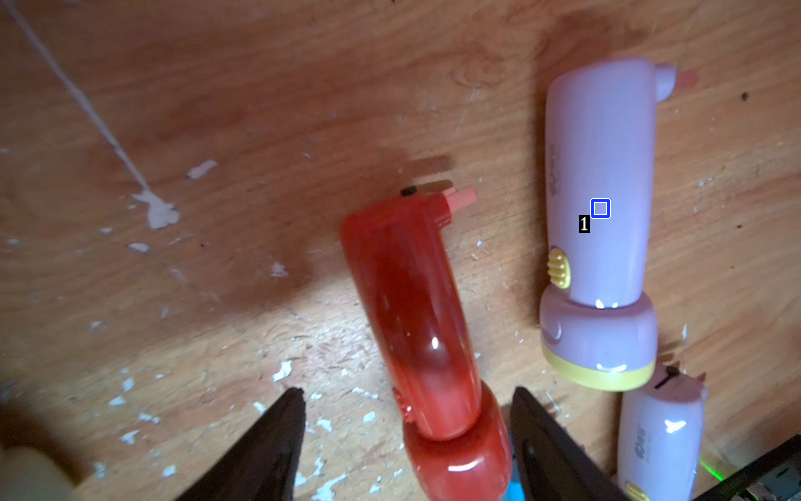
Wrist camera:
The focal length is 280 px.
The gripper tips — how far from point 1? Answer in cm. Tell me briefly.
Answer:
10 cm, roughly.
